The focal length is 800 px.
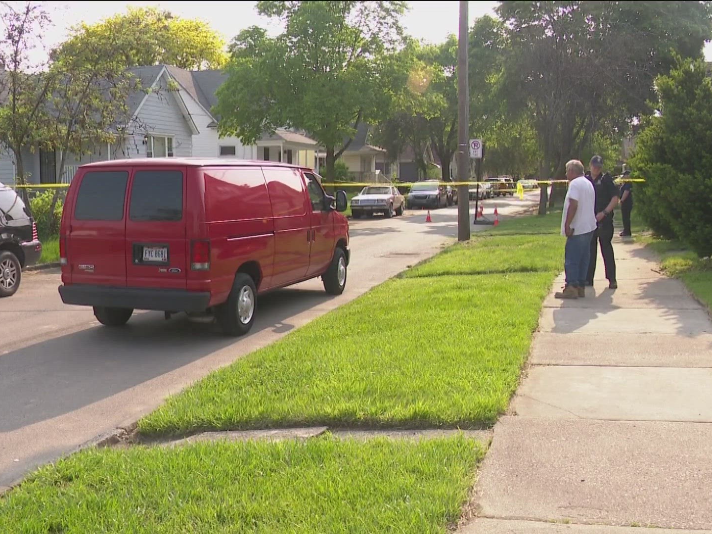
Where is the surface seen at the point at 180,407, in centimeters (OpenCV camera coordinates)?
(-123, 99, 564)

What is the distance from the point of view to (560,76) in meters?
27.8

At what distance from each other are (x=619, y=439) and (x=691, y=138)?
7451 millimetres

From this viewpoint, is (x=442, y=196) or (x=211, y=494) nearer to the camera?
(x=211, y=494)

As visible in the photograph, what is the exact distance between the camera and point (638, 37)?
27.0 m

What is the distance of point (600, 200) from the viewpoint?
35.7 ft

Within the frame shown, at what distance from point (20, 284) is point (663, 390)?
34.6ft

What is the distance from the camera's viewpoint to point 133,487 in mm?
4156

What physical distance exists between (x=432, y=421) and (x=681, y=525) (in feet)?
5.99

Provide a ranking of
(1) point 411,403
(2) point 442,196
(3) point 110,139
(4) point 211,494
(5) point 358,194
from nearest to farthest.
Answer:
(4) point 211,494 < (1) point 411,403 < (3) point 110,139 < (5) point 358,194 < (2) point 442,196

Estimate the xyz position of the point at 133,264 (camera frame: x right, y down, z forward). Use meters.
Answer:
(-2.31, -0.03, 8.35)

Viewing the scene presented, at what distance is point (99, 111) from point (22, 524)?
54.7 feet

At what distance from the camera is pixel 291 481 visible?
415 cm

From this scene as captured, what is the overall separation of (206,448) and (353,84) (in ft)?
87.0

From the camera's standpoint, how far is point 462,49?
18.7 m

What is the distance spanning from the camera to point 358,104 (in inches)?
1183

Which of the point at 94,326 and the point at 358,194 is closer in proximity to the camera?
the point at 94,326

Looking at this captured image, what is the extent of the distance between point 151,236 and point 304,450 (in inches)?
169

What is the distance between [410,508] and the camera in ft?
12.3

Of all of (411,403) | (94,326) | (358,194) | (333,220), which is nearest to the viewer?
(411,403)

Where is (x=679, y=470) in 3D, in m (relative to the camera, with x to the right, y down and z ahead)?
(1.72, 1.09, 4.30)

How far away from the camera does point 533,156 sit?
71.3 m
